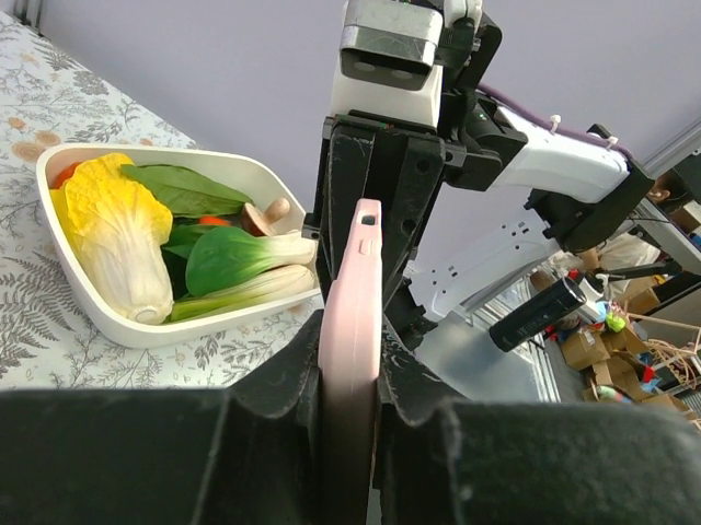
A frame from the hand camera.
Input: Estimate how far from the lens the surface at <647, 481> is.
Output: 3.0 cm
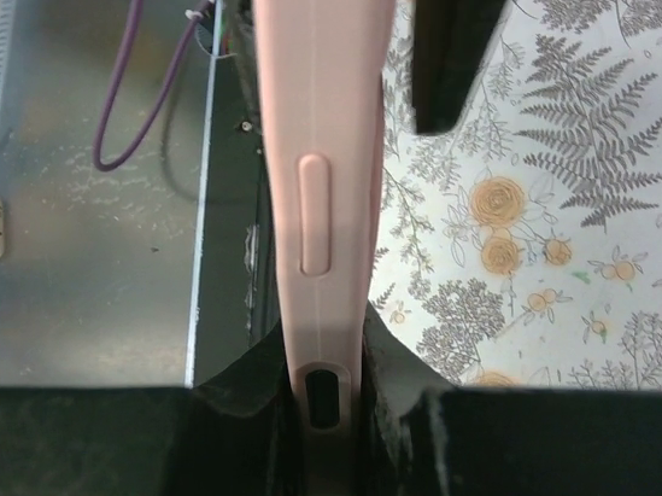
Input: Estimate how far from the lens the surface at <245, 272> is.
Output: 43.0 cm
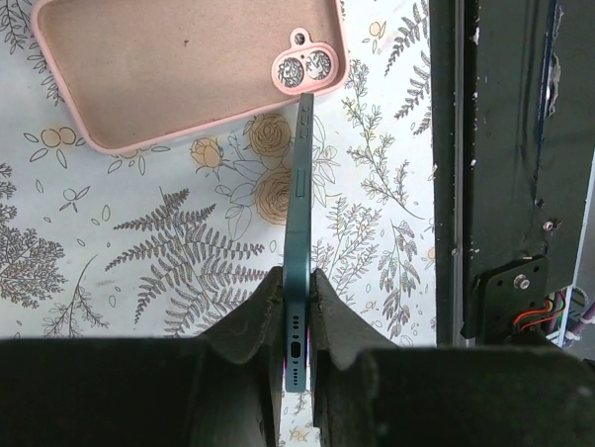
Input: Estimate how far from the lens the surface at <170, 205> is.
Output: 23.5 cm
